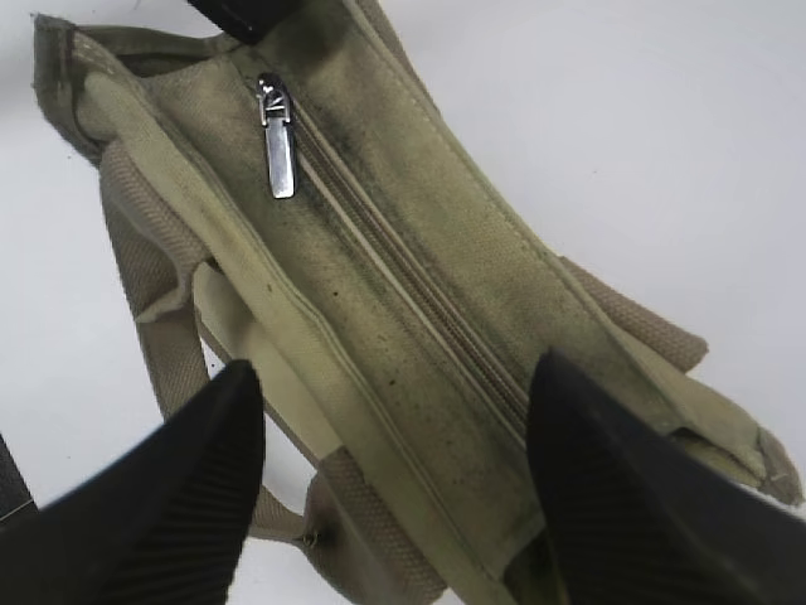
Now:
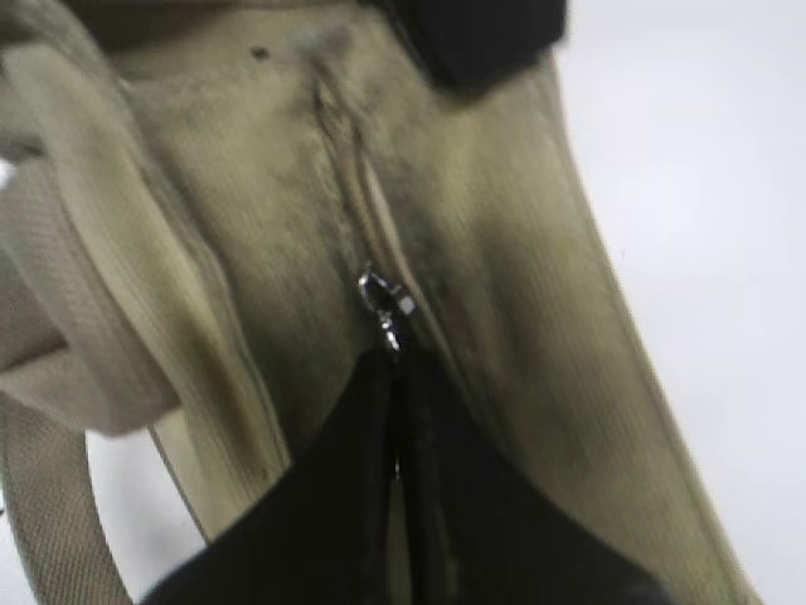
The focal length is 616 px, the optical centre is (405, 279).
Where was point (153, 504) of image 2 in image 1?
[287, 454]
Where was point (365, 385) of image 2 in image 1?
on the gripper
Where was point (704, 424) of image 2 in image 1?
[712, 292]
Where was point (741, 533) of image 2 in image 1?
[774, 375]
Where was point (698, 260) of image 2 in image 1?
[652, 158]
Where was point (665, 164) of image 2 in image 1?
[600, 93]
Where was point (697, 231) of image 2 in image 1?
[643, 136]
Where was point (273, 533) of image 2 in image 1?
on the gripper
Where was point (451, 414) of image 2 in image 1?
on the gripper
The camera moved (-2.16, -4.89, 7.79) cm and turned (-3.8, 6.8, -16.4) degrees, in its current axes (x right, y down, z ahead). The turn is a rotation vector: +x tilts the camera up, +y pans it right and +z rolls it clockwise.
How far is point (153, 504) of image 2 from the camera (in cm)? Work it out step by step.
In image 1: (287, 454)
Lens distortion: small
With the camera's turn undone = (287, 454) rotated by (3.8, -6.8, 16.4) degrees = (172, 365)
Disparity in y = 365 - 504 = -139 px
Pixels from centre = 365 - 279 = 86 px
Depth = (focal length * move down - pixels from centre * move ahead) / disparity = (616 * (-4.89) - 86 * 7.79) / (-139) = (-3012.24 - 669.94) / (-139) = -3682.18 / (-139) = 26.5 cm
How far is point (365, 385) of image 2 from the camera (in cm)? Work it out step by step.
In image 1: it moves with the camera, so can't triangulate
Depth ~ 10.4 cm
